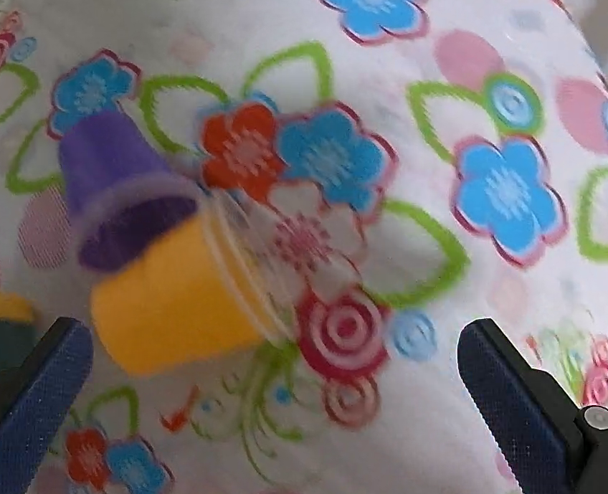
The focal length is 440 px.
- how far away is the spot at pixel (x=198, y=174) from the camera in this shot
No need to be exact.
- approx. 26 centimetres
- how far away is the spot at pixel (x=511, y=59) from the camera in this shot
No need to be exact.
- approx. 28 centimetres
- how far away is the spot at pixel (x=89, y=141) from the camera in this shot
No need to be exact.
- approx. 21 centimetres
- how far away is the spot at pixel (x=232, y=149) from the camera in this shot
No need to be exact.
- approx. 26 centimetres
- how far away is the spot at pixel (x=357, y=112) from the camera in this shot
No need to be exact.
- approx. 27 centimetres
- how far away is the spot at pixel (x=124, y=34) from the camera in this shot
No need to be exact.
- approx. 29 centimetres
